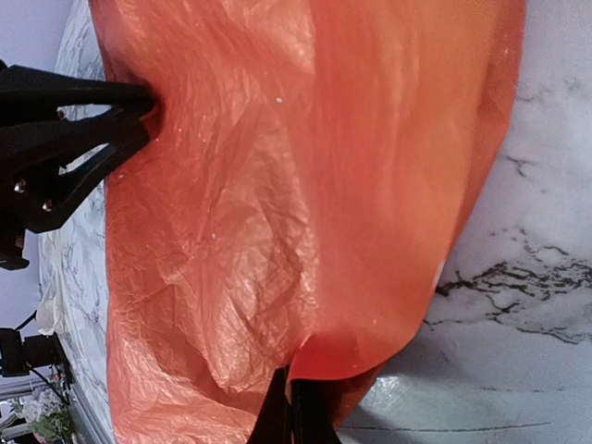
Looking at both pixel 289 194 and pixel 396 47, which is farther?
pixel 289 194

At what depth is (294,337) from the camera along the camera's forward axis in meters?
0.090

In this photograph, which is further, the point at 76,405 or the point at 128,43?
the point at 76,405

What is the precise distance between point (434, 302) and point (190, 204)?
0.294 ft

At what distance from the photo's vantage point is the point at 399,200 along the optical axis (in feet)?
0.228

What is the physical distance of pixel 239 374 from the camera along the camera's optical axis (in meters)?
0.100

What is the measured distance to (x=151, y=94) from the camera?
13.1 centimetres

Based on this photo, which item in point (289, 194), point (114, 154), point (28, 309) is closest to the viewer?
point (289, 194)

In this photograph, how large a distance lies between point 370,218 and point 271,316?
0.043 meters

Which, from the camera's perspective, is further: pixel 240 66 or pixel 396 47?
pixel 240 66

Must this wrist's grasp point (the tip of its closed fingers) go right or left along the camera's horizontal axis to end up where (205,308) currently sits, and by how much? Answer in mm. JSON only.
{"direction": "left", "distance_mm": 31}

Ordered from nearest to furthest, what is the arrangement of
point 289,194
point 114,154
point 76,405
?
point 289,194 → point 114,154 → point 76,405

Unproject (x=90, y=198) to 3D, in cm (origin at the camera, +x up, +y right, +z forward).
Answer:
(1.8, -17.0, 23.8)

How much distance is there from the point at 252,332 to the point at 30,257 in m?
0.769

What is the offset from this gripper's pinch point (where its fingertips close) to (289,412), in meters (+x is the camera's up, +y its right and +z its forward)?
(0.003, -0.001, -0.023)

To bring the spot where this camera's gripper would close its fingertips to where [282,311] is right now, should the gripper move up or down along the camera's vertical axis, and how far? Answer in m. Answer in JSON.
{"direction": "up", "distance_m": 0.025}

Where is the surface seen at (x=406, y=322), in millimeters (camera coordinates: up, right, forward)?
(-25, 29, 71)

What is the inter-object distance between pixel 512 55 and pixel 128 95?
0.457 feet

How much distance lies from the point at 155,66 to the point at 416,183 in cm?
12.3

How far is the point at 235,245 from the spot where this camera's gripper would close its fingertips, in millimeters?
47

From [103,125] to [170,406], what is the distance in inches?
4.91

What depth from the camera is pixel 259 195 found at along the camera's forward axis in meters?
0.096

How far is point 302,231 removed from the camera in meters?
0.089

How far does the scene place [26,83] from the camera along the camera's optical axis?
0.330 ft

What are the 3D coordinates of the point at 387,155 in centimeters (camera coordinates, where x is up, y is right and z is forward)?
(1.4, 2.3, 7.0)

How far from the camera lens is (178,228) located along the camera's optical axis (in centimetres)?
12.2

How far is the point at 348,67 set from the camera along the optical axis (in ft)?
0.240
